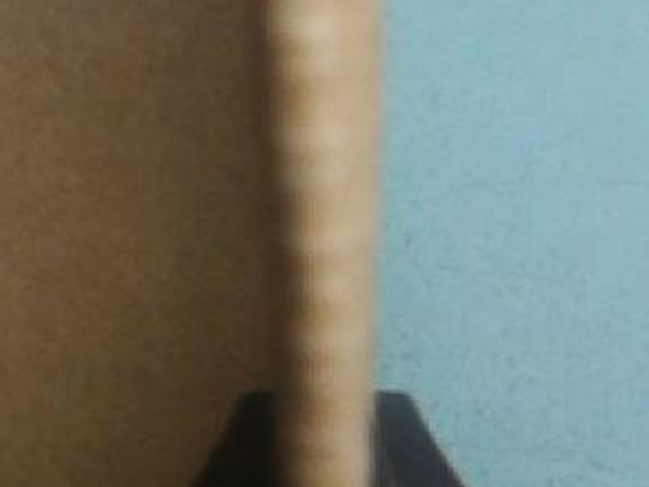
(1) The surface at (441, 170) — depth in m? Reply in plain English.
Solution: About 0.370 m from the camera.
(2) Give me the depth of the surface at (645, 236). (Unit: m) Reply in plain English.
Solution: Maybe 0.366 m.
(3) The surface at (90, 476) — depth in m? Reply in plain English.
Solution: Depth: 0.193 m.
